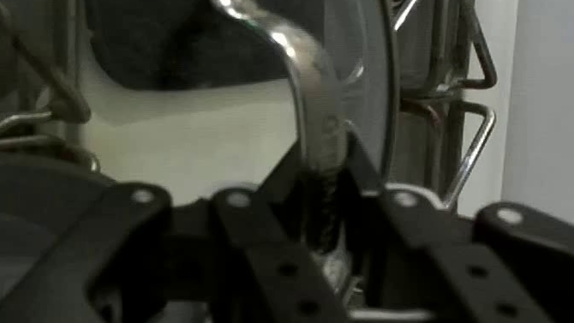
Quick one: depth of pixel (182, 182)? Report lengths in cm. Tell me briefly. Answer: Pixel (182, 182) appears at a camera distance of 33.8 cm.
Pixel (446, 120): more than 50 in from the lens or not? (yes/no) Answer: no
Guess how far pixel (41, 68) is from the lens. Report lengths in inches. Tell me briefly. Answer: Looking through the camera, pixel (41, 68) is about 9.3 in away.
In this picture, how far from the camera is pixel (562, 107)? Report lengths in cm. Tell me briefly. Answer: In this image, the depth of pixel (562, 107) is roughly 60.6 cm.
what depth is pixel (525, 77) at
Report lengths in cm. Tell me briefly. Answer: The z-distance from the camera to pixel (525, 77) is 61.8 cm.
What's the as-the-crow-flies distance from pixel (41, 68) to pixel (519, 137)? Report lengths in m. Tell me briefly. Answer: The segment joining pixel (41, 68) and pixel (519, 137) has a length of 0.502 m.
